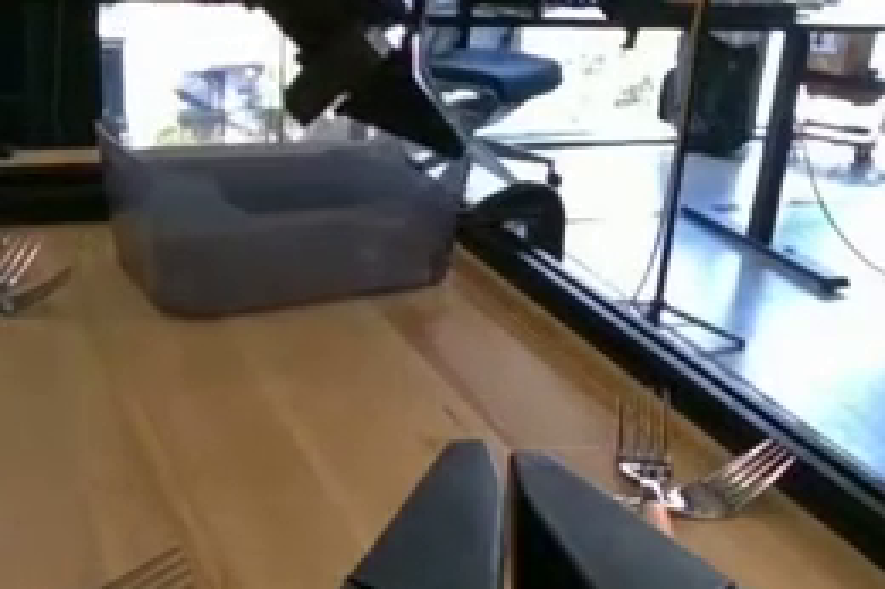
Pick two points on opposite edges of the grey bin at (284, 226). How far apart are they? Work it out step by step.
Physical size ≈ 9.0 cm
Opposite edges: (274, 308), (280, 145)
Size in the image = √((280 − 274)² + (308 − 145)²) = 163 px
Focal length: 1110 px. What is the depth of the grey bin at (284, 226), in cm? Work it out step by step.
Depth = focal length × physical size / size in the image = 1110 × 9.0 / 163 = 61.3 cm
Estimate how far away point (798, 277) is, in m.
3.323
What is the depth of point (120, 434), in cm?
47.6
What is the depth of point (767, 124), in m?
3.426
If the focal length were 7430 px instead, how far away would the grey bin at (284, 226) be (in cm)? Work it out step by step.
Depth = focal length × physical size / size in the image = 7430 × 9.0 / 163 = 410.2 cm
